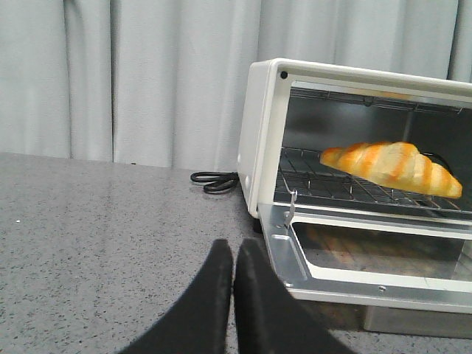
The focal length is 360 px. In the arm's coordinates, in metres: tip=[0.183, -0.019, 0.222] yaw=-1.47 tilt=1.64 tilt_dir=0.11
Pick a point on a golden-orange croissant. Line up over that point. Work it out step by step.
Golden-orange croissant: at (392, 165)
Where the gripper would land: below the image
Gap right in the image ~ 0.183 m
Gap up in the image ~ 0.282 m
Image right, in the arm's axes = (cos(yaw), sin(yaw)) = (cos(-1.47), sin(-1.47)) = (0.101, -0.995)
Image up, in the arm's axes = (-sin(yaw), cos(yaw)) = (0.995, 0.101)
Move = gap right * image right + gap up * image up = 0.183 * (0.101, -0.995) + 0.282 * (0.995, 0.101) = (0.299, -0.154) m
New position = tip + move = (0.183, -0.019) + (0.299, -0.154) = (0.482, -0.173) m
Distance to move = sqrt(0.299**2 + (-0.154)**2) = 0.336 m
Lined up already (within 0.02 m)? 0.336 >= 0.02, so no
